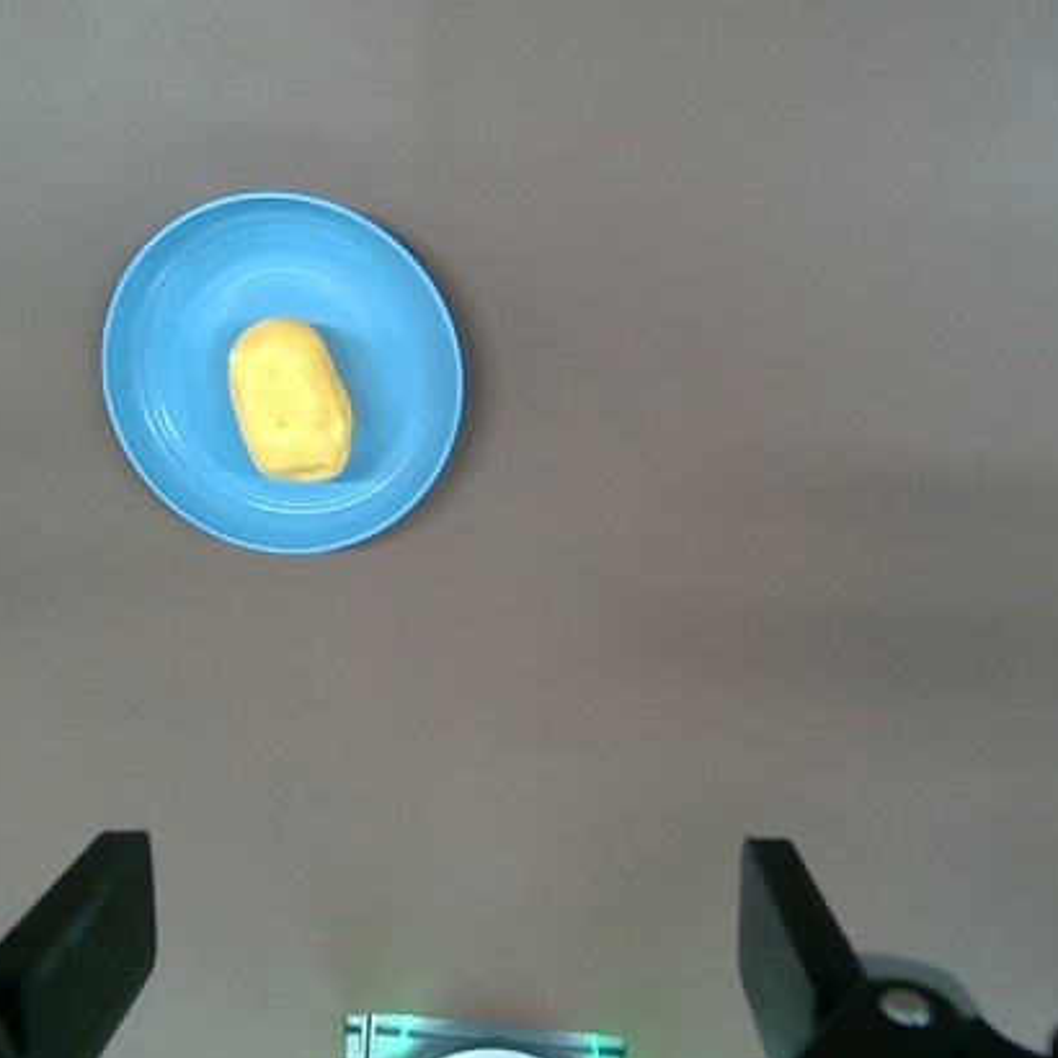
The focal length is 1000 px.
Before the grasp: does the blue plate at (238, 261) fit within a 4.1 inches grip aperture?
Nope
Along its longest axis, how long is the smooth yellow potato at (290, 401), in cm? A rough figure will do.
Maybe 9 centimetres.
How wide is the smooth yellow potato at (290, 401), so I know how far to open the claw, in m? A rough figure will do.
My estimate is 0.06 metres.
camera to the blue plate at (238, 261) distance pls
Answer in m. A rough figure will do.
Somewhere near 0.54 metres.
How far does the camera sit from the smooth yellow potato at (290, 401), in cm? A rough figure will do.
52 centimetres or so.
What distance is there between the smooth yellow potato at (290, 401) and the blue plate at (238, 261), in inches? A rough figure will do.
About 3 inches.
